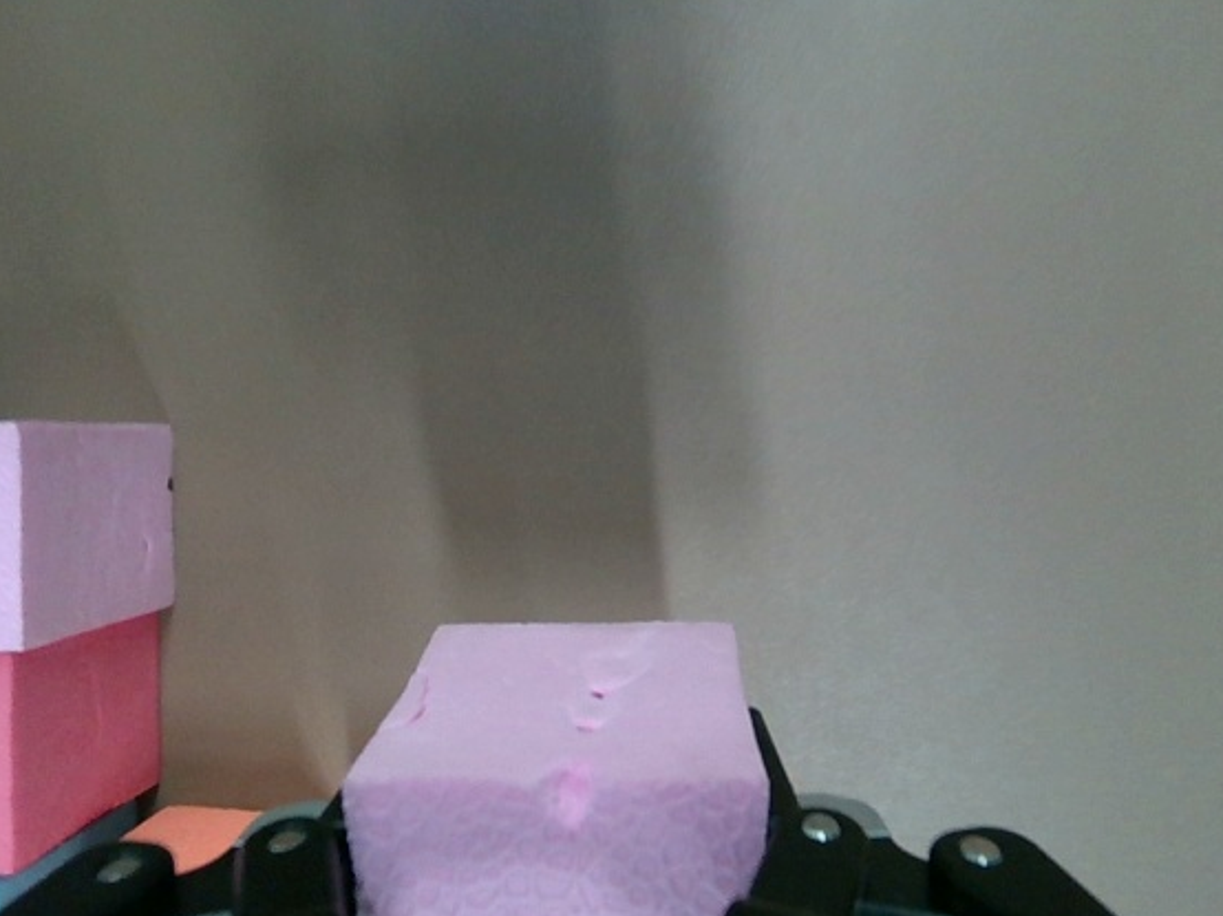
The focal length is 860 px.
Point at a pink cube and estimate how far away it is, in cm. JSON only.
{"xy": [43, 736], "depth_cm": 22.8}
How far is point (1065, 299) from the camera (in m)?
0.26
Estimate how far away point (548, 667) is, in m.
0.14
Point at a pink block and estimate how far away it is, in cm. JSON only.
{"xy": [557, 791], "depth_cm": 11.1}
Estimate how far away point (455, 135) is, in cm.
27.0
